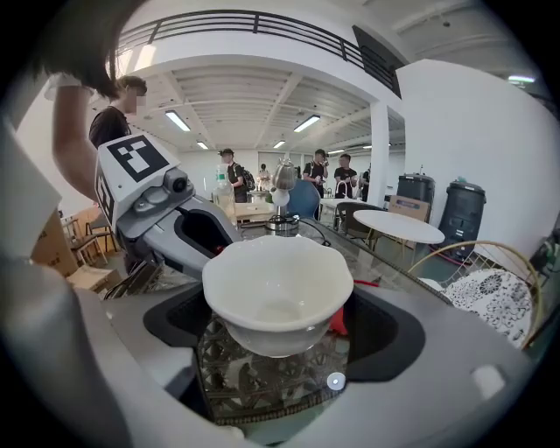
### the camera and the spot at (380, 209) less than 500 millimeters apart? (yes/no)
No.

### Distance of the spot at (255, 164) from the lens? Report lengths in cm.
549.1 centimeters.

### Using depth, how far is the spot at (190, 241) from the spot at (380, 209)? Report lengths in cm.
112.9 centimeters.

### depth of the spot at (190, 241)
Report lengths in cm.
11.5 centimeters.

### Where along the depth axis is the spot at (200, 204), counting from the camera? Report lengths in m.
0.157 meters.

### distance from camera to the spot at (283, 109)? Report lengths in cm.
268.8 centimeters.

